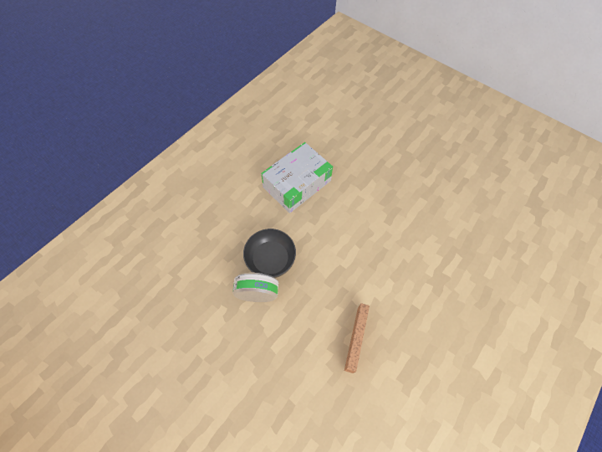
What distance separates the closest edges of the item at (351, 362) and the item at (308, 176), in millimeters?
about 254 millimetres
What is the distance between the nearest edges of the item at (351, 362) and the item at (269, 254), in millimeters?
about 152 millimetres
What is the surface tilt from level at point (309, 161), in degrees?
about 0°
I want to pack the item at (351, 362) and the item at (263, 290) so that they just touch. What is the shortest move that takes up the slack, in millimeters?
about 155 millimetres
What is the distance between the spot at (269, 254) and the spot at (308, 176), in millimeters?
about 189 millimetres
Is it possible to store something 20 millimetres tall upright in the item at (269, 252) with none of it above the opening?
yes
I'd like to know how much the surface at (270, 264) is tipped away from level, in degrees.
about 0°
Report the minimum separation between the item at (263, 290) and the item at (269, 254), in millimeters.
about 8 millimetres
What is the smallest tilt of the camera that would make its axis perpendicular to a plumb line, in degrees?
about 63°
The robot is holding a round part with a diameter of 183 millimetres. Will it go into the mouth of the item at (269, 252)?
no
